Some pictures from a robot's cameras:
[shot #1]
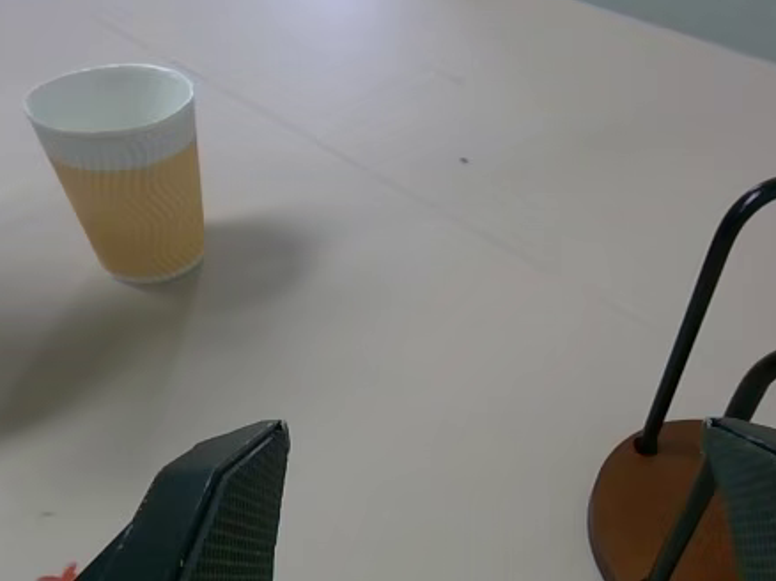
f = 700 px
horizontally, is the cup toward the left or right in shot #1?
left
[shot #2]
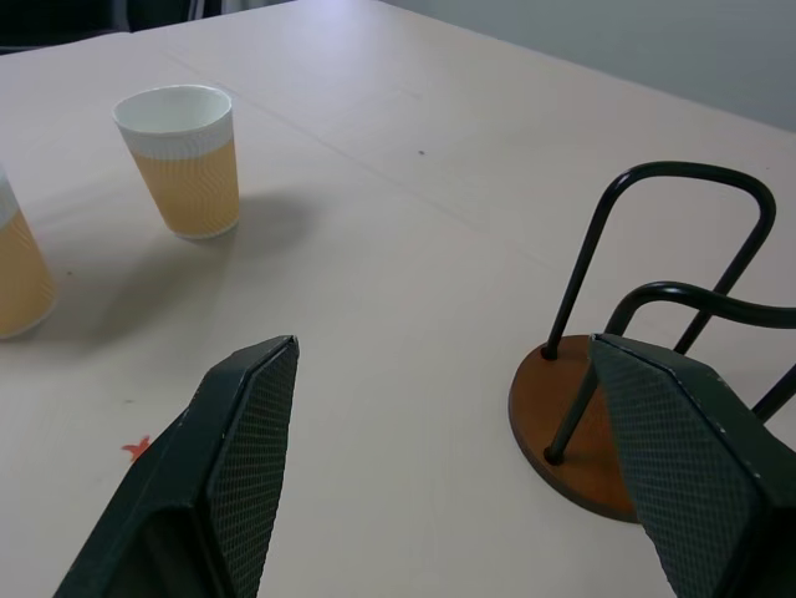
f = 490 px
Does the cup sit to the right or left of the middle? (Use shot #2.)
left
